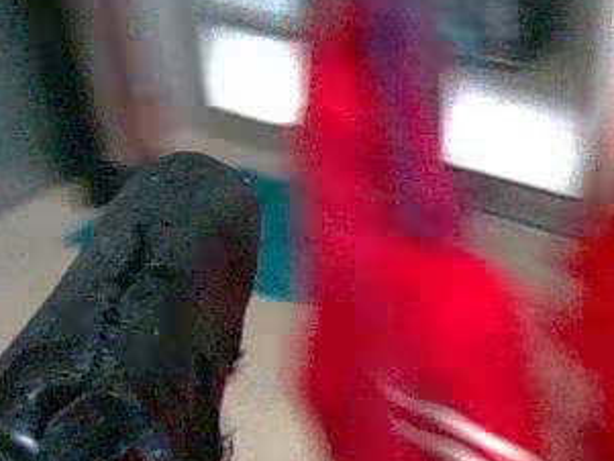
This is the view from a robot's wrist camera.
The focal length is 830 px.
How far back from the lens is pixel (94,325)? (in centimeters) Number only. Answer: 7
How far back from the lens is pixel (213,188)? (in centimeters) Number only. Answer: 9
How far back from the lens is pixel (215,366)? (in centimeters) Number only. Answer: 8
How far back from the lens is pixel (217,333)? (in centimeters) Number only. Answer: 8
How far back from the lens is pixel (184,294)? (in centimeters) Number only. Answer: 8
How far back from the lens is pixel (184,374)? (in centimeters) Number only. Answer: 7
